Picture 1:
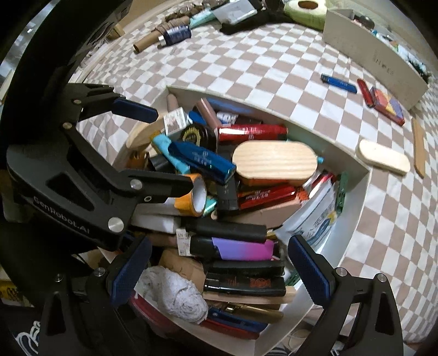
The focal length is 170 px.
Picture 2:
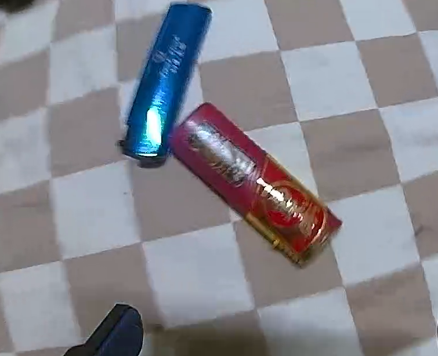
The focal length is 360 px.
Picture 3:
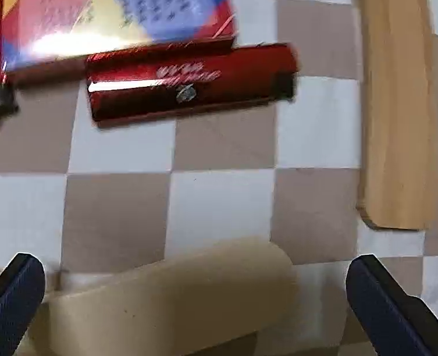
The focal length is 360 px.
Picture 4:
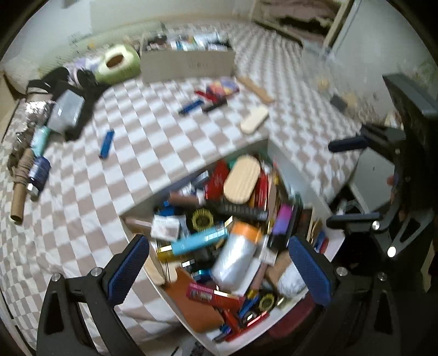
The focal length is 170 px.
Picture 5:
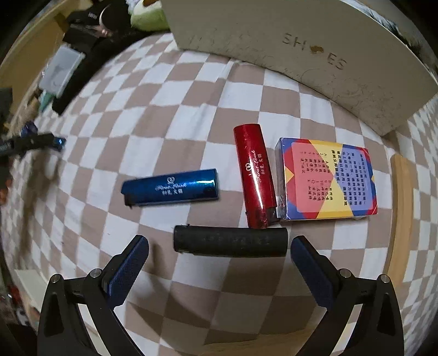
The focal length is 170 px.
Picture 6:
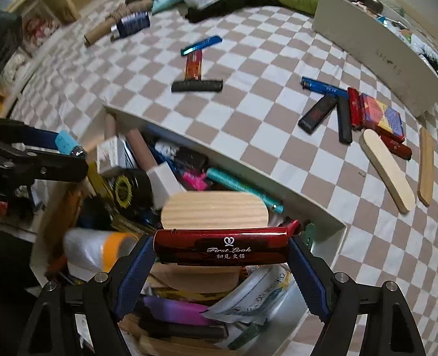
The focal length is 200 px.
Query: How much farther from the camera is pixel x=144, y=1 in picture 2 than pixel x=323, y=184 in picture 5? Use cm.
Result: 7.3 cm
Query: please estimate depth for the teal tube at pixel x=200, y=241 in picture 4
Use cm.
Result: 22.0 cm
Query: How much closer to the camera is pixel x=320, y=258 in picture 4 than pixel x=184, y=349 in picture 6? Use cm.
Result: 5.8 cm
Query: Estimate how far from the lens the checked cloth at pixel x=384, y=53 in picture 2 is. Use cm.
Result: 16.1 cm
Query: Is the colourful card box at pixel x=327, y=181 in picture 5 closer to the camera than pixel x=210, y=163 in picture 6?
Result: yep
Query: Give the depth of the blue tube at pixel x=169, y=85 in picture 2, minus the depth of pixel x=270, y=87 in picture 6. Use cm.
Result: -10.1 cm
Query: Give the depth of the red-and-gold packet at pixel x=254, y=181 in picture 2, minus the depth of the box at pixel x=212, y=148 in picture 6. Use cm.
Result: -3.6 cm
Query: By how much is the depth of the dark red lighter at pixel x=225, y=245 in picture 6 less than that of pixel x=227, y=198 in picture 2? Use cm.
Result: 4.1 cm
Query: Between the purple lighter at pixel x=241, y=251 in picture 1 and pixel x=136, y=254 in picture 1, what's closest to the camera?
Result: pixel x=136, y=254 in picture 1
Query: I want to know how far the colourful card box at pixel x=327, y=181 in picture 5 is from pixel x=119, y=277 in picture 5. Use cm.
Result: 14.1 cm
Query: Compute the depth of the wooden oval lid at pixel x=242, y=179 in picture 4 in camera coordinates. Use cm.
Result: 26.9 cm
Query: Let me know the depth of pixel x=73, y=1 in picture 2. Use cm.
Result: 17.9 cm
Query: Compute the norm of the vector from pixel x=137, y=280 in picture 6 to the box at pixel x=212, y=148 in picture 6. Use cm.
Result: 13.0 cm
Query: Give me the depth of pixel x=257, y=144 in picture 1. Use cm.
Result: 17.3 cm
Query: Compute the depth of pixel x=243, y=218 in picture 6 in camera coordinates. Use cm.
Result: 15.8 cm
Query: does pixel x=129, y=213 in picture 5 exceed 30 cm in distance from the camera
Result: nope
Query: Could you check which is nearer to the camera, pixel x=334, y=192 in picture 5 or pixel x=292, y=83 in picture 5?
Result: pixel x=334, y=192 in picture 5
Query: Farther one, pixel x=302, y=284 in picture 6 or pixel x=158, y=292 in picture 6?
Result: pixel x=158, y=292 in picture 6
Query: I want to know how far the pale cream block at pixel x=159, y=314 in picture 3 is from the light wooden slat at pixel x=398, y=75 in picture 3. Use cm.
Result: 13.9 cm
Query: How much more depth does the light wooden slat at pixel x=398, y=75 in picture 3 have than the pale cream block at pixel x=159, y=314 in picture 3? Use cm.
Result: 2.4 cm
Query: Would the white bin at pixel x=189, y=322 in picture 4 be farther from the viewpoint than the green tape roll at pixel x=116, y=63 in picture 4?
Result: nope
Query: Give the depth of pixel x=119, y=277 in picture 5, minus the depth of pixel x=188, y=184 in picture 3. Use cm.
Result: -6.7 cm
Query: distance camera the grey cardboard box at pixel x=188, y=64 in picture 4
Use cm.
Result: 42.2 cm
